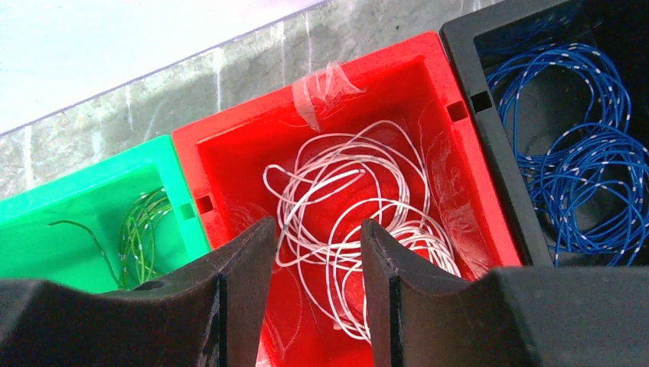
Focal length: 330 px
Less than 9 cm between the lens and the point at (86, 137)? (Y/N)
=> N
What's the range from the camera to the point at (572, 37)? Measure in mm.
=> It's about 192 mm away.
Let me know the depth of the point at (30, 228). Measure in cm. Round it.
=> The point at (30, 228) sits about 17 cm away.
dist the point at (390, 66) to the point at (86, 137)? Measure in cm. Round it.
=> Around 22 cm, point to point.
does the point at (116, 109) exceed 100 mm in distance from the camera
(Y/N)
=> Y
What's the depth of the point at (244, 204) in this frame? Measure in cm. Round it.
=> 17 cm.
